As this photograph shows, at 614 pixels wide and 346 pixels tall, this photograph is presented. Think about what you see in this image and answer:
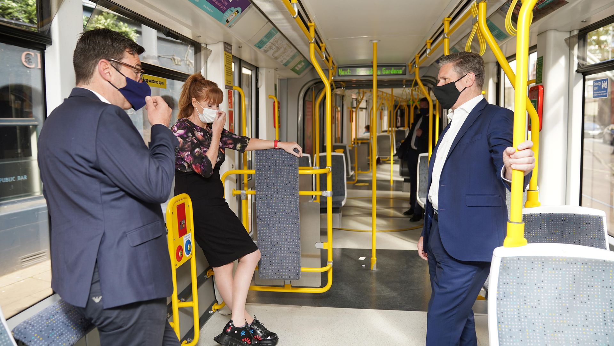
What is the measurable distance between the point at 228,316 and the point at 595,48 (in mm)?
4089

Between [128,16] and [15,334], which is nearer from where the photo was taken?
[15,334]

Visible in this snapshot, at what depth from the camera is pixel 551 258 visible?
1441 mm

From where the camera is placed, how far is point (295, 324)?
133 inches

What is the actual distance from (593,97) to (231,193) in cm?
364

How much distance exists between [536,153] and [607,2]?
1.73 meters

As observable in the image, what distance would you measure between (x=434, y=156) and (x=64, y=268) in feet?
5.88

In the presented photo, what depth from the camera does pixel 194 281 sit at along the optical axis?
258cm

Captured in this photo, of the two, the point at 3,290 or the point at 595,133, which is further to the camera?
the point at 595,133

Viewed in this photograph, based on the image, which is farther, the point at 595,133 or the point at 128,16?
the point at 595,133

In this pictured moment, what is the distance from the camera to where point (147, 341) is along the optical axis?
5.28ft

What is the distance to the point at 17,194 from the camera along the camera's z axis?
78.7 inches

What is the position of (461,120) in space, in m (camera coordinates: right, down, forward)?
(0.79, -0.27, 2.19)

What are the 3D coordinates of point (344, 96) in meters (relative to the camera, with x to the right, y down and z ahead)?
(1.21, -2.48, 13.97)

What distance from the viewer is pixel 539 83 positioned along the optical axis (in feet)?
15.1

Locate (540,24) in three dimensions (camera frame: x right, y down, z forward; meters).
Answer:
(2.15, -1.37, 3.98)

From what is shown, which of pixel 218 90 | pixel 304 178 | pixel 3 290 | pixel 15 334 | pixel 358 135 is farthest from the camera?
pixel 358 135

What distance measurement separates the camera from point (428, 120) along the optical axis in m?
6.82

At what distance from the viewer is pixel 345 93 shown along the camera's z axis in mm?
12828

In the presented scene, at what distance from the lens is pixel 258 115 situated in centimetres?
629

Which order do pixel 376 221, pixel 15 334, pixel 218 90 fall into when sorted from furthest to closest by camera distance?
pixel 376 221 → pixel 218 90 → pixel 15 334

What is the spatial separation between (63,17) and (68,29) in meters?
0.06

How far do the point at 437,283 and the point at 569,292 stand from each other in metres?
0.84
